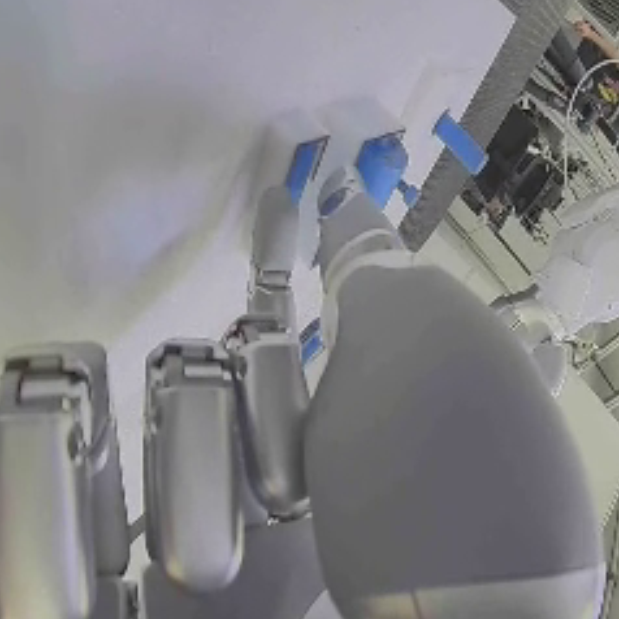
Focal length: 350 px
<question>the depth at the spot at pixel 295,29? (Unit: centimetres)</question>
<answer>9.3 centimetres</answer>
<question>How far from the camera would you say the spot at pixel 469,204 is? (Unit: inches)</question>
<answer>71.7 inches</answer>
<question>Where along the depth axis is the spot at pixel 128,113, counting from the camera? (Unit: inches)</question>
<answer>2.8 inches</answer>
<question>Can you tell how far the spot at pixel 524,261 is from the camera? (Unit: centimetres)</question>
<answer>190.0 centimetres</answer>
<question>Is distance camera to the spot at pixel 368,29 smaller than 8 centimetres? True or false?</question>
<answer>False</answer>
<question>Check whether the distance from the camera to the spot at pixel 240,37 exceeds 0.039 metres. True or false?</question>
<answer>True</answer>
